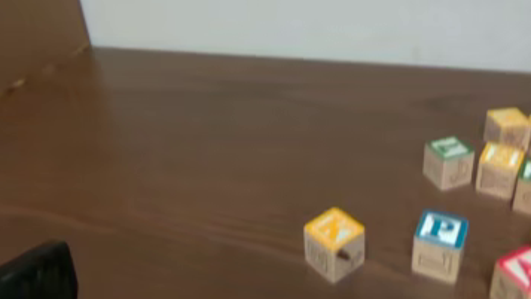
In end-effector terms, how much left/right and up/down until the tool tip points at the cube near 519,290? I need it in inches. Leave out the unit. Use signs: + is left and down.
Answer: (-5, 6)
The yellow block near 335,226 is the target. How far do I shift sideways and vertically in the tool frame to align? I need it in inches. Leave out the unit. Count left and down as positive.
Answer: (-1, 6)
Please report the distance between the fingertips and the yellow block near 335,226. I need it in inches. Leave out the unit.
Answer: 9
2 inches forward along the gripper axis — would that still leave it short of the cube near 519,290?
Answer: Yes.
